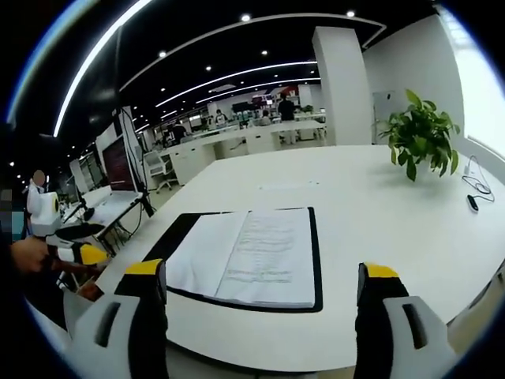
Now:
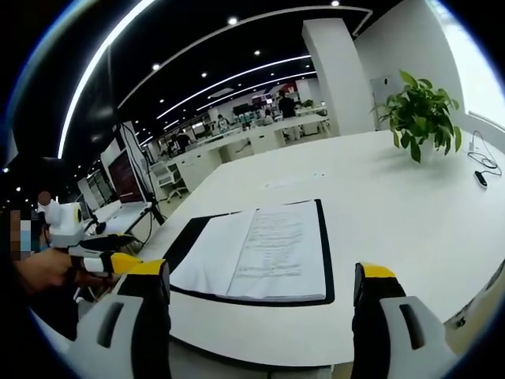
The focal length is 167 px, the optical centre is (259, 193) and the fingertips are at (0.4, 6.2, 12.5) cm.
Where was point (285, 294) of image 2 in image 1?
[274, 300]
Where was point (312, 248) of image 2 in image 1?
[302, 256]
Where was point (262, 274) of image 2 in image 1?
[252, 278]
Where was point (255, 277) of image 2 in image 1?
[244, 281]
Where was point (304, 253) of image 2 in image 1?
[295, 261]
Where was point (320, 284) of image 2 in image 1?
[309, 292]
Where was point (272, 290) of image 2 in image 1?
[262, 295]
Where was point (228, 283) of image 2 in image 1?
[217, 285]
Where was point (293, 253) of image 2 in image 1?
[283, 259]
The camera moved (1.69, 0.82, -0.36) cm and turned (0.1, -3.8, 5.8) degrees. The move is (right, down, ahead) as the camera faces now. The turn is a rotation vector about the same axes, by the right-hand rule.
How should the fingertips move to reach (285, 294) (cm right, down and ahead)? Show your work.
Same point in image 1: (274, 300)
Lens distortion: too large to triangulate
Depth by eye ~ 24.5 cm
Right of the camera ~ 4.5 cm
Down from the camera ~ 17.3 cm
Offset = (right, down, depth) - fingertips = (4.5, 17.3, 24.5) - (0.4, 6.2, 12.5) = (4.1, 11.1, 12.0) cm
Is that point where the fingertips would close? no
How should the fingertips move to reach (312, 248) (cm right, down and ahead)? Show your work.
Same point in image 1: (302, 256)
Lens distortion: small
Corrected for the turn = (302, 256) rotated by (-0.1, 3.8, -5.8) degrees = (320, 252)
Parallax in x = 320 - 312 = 8 px, too small to triangulate
Depth by eye ~ 32.1 cm
Right of the camera ~ 11.0 cm
Down from the camera ~ 11.4 cm
Offset = (right, down, depth) - fingertips = (11.0, 11.4, 32.1) - (0.4, 6.2, 12.5) = (10.6, 5.2, 19.6) cm
Is that point where the fingertips would close? no
